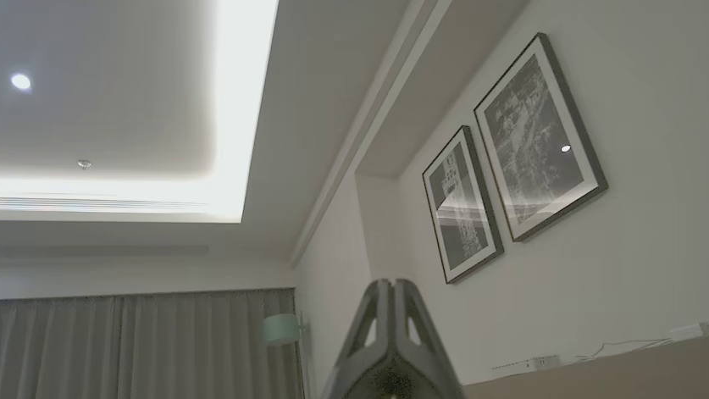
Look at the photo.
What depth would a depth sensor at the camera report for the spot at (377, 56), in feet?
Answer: 6.9 ft
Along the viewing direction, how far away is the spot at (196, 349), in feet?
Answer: 11.6 ft
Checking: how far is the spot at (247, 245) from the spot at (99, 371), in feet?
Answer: 5.0 ft
